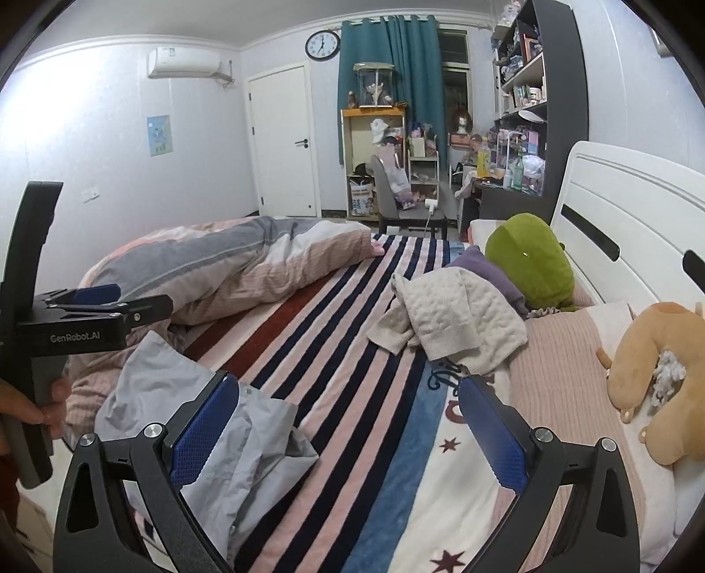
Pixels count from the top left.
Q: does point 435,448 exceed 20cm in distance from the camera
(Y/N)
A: Y
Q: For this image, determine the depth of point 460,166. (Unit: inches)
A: Roughly 85.0in.
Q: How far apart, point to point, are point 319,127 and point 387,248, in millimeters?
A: 2281mm or so.
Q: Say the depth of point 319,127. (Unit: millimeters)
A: About 2608mm.
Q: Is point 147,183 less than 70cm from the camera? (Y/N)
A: N
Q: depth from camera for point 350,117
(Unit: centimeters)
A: It's about 228.5cm away.
